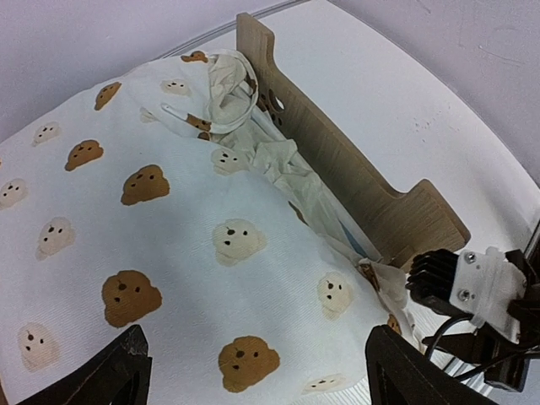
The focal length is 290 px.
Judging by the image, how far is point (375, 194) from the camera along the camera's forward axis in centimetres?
29.9

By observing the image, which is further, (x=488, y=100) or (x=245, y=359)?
(x=488, y=100)

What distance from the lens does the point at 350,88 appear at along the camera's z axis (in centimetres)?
47.0

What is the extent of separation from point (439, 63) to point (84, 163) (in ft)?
2.129

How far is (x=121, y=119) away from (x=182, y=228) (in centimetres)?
13.0

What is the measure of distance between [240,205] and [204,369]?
0.122 metres

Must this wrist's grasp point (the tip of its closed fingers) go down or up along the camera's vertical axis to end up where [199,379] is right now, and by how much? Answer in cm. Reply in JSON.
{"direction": "down", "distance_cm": 5.7}

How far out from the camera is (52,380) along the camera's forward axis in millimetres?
129

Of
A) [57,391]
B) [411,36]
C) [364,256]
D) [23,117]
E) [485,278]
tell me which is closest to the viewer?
[57,391]

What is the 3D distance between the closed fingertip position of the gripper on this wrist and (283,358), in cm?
9.2

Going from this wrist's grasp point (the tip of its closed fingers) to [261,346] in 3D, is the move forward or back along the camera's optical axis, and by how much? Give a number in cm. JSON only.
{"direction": "forward", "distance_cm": 7.4}

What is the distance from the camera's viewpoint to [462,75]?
0.452 meters

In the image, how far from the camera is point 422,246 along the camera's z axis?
268 mm

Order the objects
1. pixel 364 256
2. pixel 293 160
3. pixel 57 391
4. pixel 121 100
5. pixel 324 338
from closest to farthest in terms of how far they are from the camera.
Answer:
pixel 57 391
pixel 324 338
pixel 121 100
pixel 364 256
pixel 293 160

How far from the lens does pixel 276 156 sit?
1.076 ft

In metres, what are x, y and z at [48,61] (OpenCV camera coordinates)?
(-0.385, -0.247, 0.377)

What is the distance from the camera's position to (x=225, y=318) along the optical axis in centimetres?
16.9

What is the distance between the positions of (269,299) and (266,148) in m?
0.190

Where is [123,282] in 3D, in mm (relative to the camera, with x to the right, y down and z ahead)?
(-89, 54, 165)

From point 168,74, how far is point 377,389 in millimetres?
355

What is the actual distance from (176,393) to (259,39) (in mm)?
381

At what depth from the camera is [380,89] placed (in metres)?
0.470

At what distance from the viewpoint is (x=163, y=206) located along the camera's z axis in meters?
0.199

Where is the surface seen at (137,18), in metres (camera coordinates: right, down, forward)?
(-0.236, -0.340, 0.438)

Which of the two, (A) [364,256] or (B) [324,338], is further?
(A) [364,256]

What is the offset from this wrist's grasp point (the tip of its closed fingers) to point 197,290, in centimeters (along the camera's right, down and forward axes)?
(-4.1, 0.6, 8.2)

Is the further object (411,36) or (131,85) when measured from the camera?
(411,36)
